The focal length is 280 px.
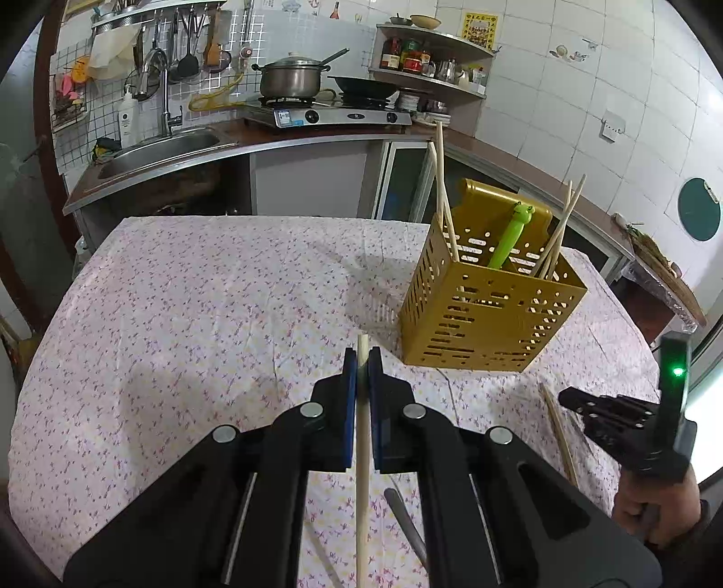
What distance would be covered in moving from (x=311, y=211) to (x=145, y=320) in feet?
3.179

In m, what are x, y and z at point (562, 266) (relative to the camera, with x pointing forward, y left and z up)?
(0.237, -0.211, 0.024)

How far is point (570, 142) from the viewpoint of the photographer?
1.092m

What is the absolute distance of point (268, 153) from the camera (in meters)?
0.809

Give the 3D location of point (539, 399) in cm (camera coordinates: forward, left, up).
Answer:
(25.1, -20.1, -12.5)

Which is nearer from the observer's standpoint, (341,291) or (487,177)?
(341,291)

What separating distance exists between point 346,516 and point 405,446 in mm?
156

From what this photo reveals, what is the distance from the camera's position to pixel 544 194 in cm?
92.1

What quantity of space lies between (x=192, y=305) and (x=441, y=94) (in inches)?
78.74

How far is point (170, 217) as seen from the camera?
1.275 feet

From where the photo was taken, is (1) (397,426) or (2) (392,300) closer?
(1) (397,426)

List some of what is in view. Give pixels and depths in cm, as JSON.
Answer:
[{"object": "desk", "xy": [203, 294], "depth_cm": 28.3}, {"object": "yellow slotted holder", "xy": [488, 317], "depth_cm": 22.0}, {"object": "single chopstick", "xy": [361, 452], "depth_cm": 10.3}, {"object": "green handle", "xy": [511, 235], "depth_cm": 22.4}]

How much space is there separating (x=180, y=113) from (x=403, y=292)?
3.657ft

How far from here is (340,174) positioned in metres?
1.117

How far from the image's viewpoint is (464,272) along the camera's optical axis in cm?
19.1

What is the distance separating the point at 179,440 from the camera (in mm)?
168

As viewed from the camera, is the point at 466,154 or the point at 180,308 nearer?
the point at 180,308

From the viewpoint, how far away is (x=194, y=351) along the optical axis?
0.231m
